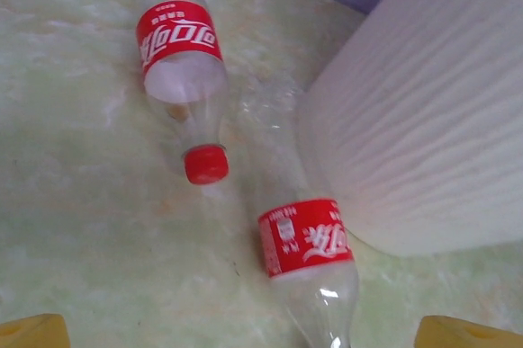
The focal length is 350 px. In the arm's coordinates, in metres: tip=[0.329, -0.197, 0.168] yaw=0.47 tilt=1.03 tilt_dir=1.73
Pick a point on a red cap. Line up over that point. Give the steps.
Red cap: at (205, 160)
Where the gripper would land: (133, 341)
Gap right in the picture: about 0.024 m
Gap up in the picture: about 0.113 m
Picture right, in the arm's axes = (cos(yaw), sin(yaw)) = (cos(0.47), sin(0.47)) = (0.892, 0.453)
Picture up, in the arm's axes = (-sin(yaw), cos(yaw)) = (-0.453, 0.892)
Move = gap right * picture right + gap up * picture up = 0.024 * (0.892, 0.453) + 0.113 * (-0.453, 0.892) = (-0.030, 0.112) m
New position = tip + move = (0.329, -0.197) + (-0.030, 0.112) = (0.299, -0.085) m
Length of the move = sqrt((-0.030)^2 + 0.112^2) = 0.116 m
Lined up before the move (within 0.02 m)? 0.116 >= 0.02, so no
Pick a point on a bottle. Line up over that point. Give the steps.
Bottle: at (185, 80)
Where the gripper would land: (133, 341)
Gap right in the picture: about 0.004 m
Gap up in the picture: about 0.171 m
Picture right, in the arm's axes = (cos(yaw), sin(yaw)) = (cos(0.47), sin(0.47)) = (0.892, 0.453)
Picture up, in the arm's axes = (-sin(yaw), cos(yaw)) = (-0.453, 0.892)
Move = gap right * picture right + gap up * picture up = 0.004 * (0.892, 0.453) + 0.171 * (-0.453, 0.892) = (-0.074, 0.154) m
New position = tip + move = (0.329, -0.197) + (-0.074, 0.154) = (0.255, -0.043) m
Length of the move = sqrt((-0.074)^2 + 0.154^2) = 0.171 m
Lined up before the move (within 0.02 m)? 0.171 >= 0.02, so no
